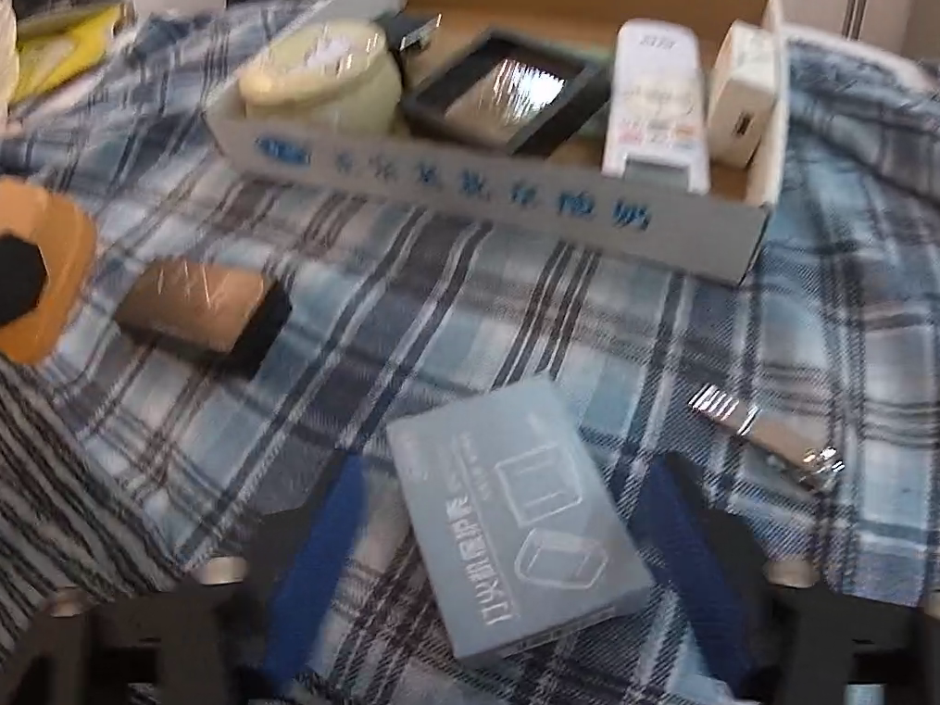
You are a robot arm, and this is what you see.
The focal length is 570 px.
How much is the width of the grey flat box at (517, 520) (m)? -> 0.046 metres
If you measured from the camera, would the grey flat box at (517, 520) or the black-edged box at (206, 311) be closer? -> The grey flat box
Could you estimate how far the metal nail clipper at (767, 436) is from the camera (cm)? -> 14.8 centimetres
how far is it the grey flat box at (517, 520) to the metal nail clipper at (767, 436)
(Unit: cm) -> 7.7 centimetres
